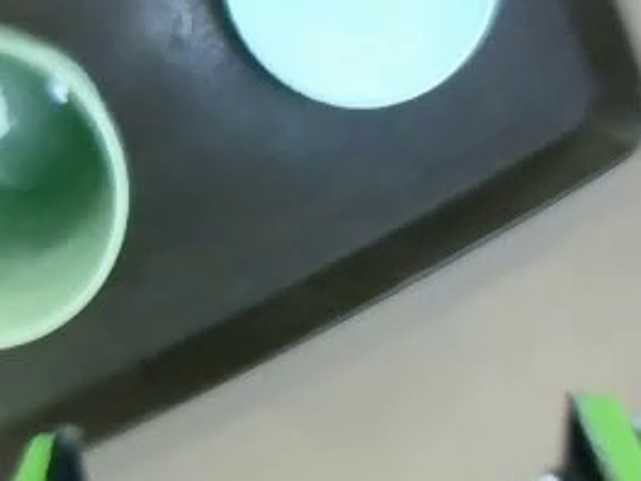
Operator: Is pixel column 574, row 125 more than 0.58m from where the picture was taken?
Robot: No.
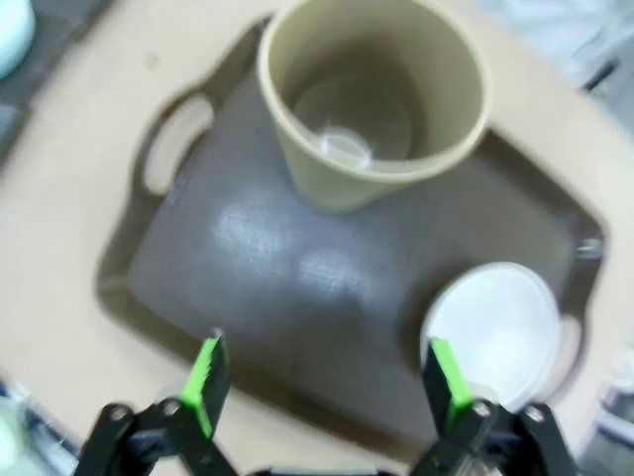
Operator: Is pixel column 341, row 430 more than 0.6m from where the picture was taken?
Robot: No.
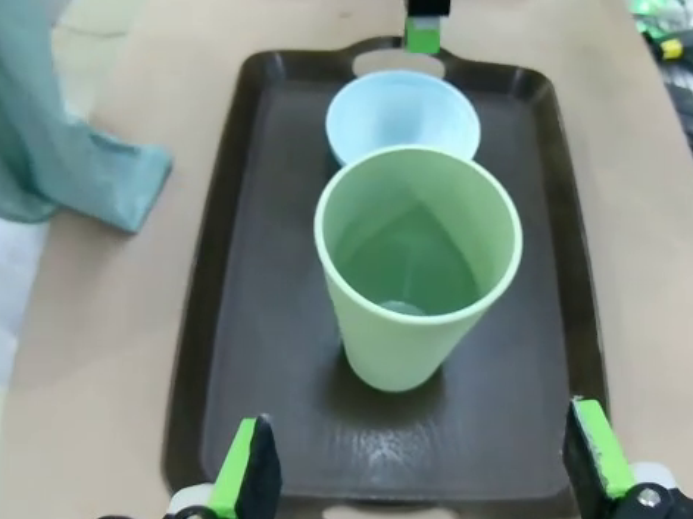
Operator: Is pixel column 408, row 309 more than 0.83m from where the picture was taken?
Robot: No.
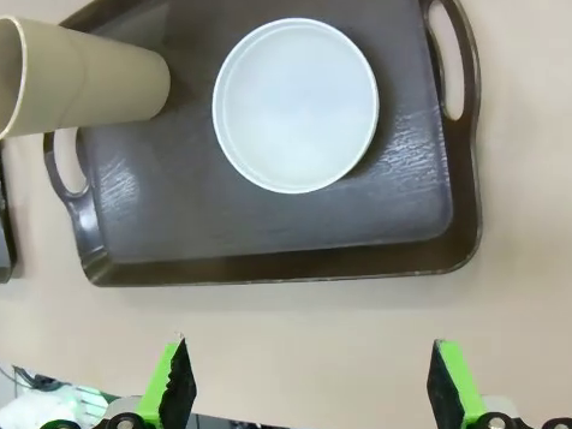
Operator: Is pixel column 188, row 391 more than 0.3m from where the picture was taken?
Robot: No.
